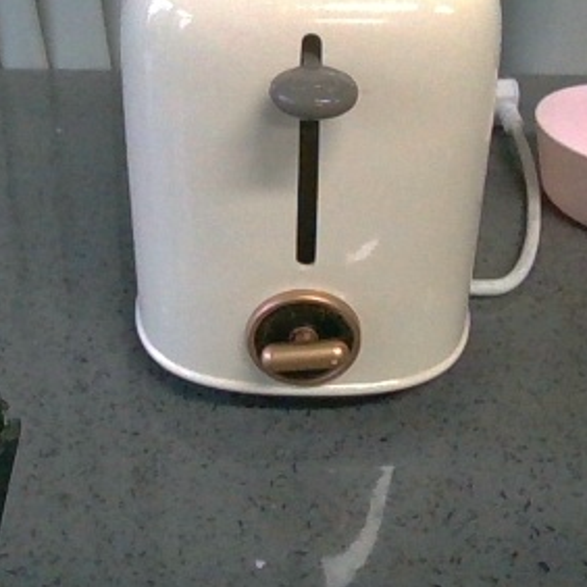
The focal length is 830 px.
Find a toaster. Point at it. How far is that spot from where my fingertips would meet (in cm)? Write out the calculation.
Where the fingertips would meet: at (334, 383), depth ≈ 10.2 cm
Toaster: at (311, 80), depth ≈ 22.3 cm
Forward = object depth - fingertip depth = 22.3 - 10.2 = 12.1 cm
Right of the fingertips ≈ 0.4 cm
Down from the fingertips ≈ -5.6 cm
Straight-line distance = √(forward² + right² + down²) = √(12.1² + 0.4² + (-5.6)²) = 13.3 cm
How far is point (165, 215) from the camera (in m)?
0.27
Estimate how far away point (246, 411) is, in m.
0.31
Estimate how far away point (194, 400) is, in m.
0.32
